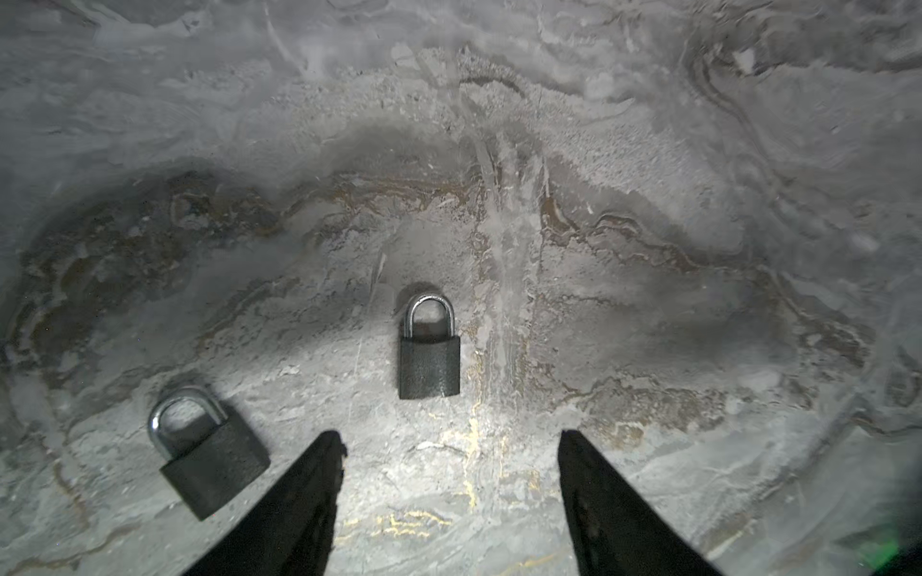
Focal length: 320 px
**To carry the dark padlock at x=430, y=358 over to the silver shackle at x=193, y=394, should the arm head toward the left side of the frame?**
Yes

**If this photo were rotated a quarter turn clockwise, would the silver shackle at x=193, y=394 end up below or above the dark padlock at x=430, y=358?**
Above

